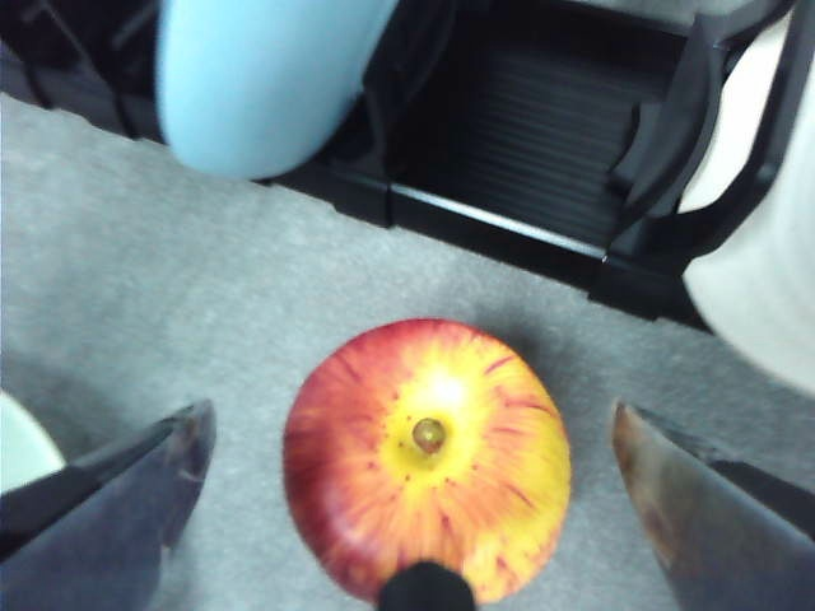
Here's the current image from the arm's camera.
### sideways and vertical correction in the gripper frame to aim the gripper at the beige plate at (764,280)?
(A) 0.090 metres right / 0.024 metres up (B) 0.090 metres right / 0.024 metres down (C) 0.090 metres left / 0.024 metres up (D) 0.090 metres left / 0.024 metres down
A

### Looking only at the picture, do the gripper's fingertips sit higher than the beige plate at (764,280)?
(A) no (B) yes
A

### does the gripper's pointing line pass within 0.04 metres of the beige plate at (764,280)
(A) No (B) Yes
A

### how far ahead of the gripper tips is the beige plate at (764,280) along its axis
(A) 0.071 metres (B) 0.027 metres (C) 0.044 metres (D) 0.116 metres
B

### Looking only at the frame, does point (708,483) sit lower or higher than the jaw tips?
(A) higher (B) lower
B

